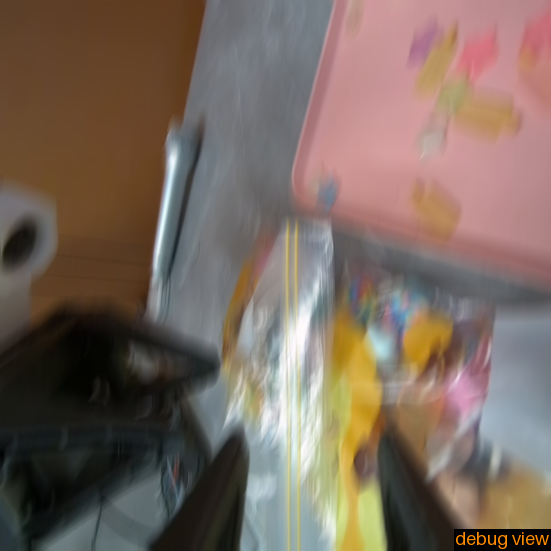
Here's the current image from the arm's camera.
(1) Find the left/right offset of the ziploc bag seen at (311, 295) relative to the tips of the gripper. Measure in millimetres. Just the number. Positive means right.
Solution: -2
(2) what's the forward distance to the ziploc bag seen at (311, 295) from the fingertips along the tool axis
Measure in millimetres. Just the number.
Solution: 82
